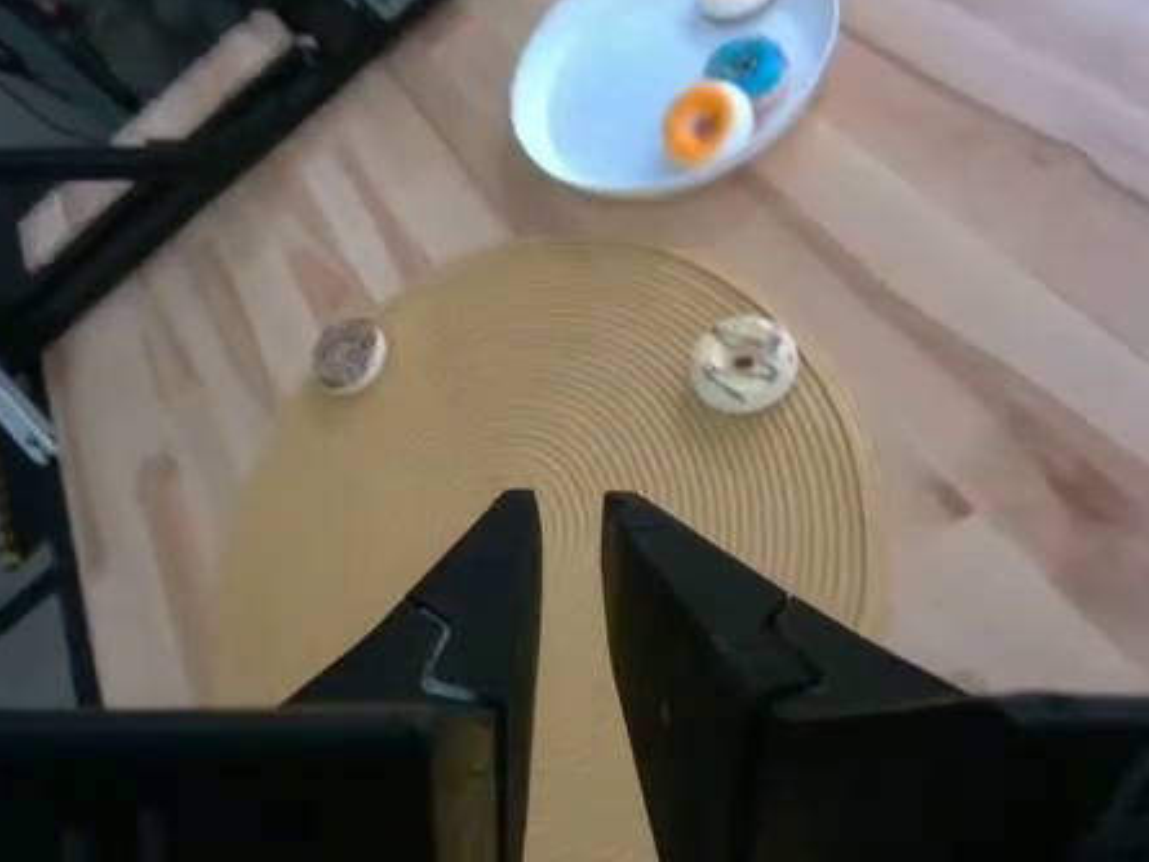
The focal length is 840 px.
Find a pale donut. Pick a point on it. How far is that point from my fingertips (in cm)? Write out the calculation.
Where the fingertips would meet: pixel (585, 536), depth ≈ 10.9 cm
Pale donut: pixel (747, 360), depth ≈ 38.8 cm
Ahead = object depth - fingertip depth = 38.8 - 10.9 = 27.9 cm
Right of the fingertips ≈ 10.2 cm
Down from the fingertips ≈ -3.4 cm
Distance = sqrt(ahead^2 + right^2 + down^2) = sqrt(27.9^2 + 10.2^2 + (-3.4)^2) = 29.9 cm
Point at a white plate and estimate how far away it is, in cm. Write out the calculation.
Position in the image: (620, 47)
Edge pixels: (520, 64), (824, 64)
Apparent size = 824 - 520 = 304 px
True size ≈ 18.8 cm
Depth = focal length * true size / apparent size = 840 * 18.8 / 304 = 51.9 cm
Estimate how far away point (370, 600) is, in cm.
45.1
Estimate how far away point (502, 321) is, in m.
0.489
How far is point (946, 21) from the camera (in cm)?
43.8
